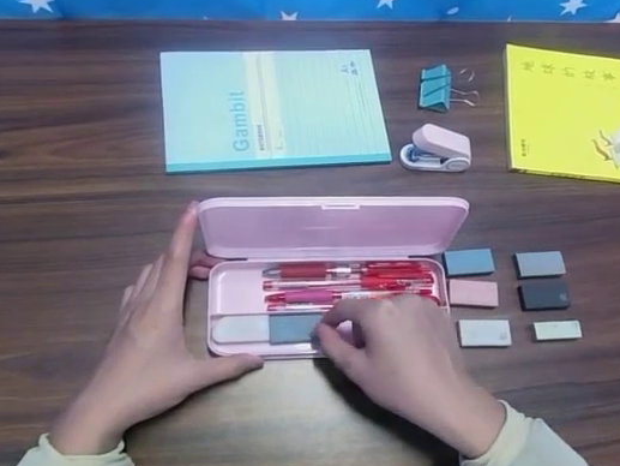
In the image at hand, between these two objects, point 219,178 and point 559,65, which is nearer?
point 219,178

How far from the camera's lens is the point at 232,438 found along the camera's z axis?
0.449 meters

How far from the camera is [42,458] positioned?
376mm

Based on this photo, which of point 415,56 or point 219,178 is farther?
point 415,56

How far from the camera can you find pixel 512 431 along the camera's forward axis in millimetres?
367

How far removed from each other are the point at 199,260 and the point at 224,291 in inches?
1.40

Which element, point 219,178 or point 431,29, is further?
point 431,29

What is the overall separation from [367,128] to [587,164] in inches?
8.77

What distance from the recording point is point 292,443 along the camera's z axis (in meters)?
0.451

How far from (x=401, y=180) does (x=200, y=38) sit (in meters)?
0.273

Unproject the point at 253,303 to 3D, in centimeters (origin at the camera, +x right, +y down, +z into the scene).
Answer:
(-4.6, 6.6, 48.4)

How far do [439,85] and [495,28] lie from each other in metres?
0.138

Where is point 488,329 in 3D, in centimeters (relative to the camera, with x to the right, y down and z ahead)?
(15.4, 9.3, 48.3)

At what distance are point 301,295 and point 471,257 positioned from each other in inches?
6.28

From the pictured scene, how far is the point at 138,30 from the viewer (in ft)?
2.029

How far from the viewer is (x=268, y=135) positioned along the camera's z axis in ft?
1.824

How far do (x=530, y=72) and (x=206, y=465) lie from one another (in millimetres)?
524

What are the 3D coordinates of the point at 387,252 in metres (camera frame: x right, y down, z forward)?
(0.069, 0.019, 0.506)

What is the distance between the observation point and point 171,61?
583mm

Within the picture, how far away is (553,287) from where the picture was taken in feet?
1.658

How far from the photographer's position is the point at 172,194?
0.537m
